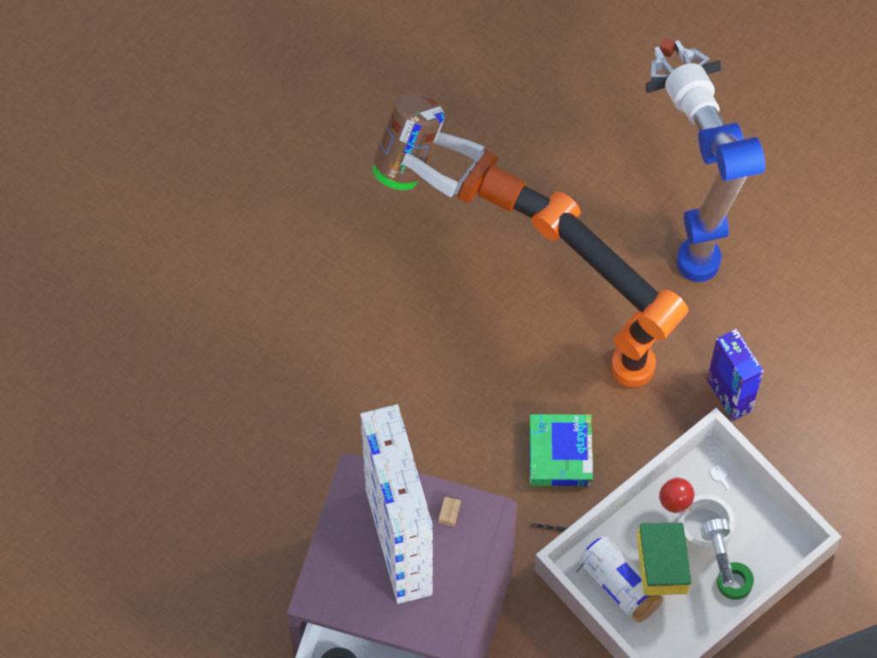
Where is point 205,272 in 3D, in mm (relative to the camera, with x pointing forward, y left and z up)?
(4577, 406, 99)

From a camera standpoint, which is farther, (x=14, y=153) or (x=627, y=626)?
(x=14, y=153)

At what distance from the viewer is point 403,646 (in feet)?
12.965

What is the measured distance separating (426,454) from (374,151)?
589 millimetres

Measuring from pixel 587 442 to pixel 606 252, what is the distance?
1.090 feet

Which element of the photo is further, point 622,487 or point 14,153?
point 14,153

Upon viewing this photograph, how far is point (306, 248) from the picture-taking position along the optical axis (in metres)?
4.597

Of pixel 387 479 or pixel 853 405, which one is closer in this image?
pixel 387 479

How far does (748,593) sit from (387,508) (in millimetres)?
855

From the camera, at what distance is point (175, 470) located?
4.421m

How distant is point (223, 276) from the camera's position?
4574 mm

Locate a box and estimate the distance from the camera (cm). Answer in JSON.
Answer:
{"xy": [561, 450], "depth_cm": 440.3}

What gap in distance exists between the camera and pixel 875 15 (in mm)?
4796

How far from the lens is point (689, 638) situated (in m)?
4.294

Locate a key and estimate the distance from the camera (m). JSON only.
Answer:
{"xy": [719, 475], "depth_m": 4.411}

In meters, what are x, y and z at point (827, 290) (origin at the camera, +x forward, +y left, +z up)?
(4.563, -0.675, 0.068)

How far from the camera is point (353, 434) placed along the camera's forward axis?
14.595 ft

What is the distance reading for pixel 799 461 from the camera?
174.34 inches

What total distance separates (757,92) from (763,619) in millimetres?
995
